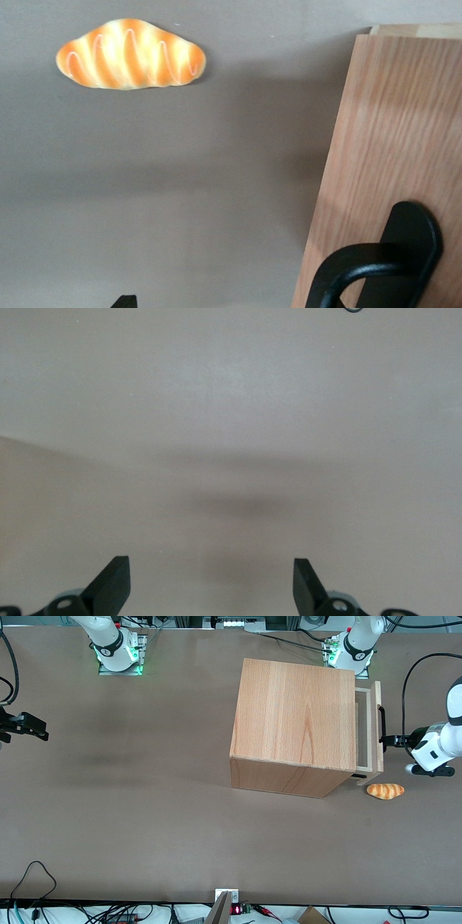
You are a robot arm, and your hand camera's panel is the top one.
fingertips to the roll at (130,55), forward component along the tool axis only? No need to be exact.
14 centimeters.
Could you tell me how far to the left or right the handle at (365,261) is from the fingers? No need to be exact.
6 centimeters to the right.
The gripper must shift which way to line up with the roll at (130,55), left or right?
Left.
